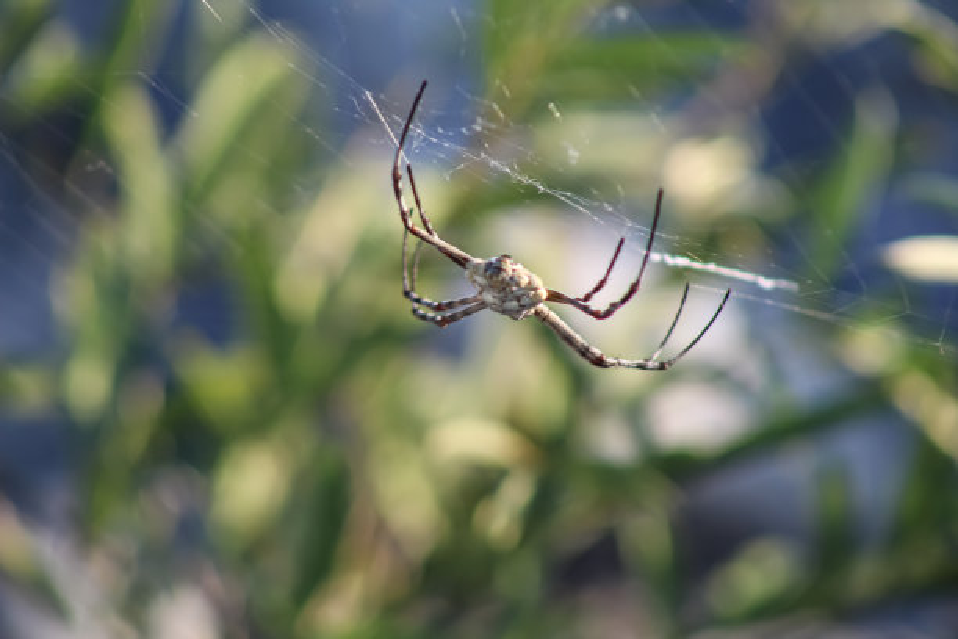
<question>The spider — how wide is it in reality?</question>
<answer>29 millimeters</answer>
<question>Distance of the spider from the lens?</question>
<answer>237 millimeters</answer>
